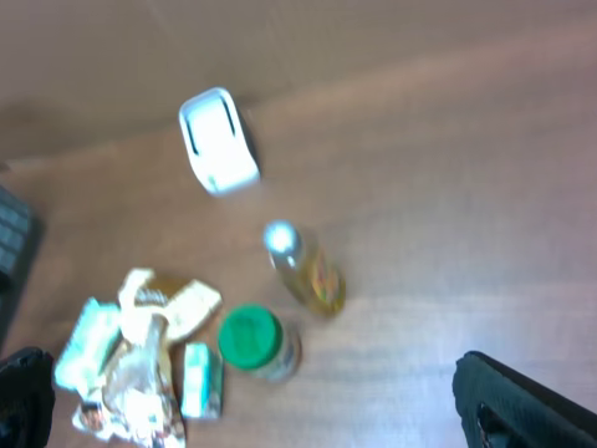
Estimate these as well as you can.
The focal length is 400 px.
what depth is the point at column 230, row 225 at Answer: Somewhere near 58.7cm.
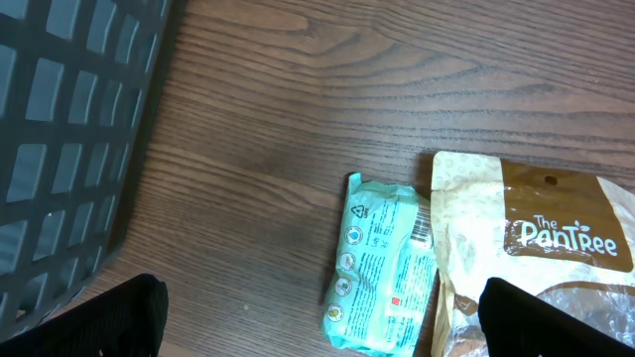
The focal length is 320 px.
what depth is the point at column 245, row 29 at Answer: Somewhere near 24.6cm.
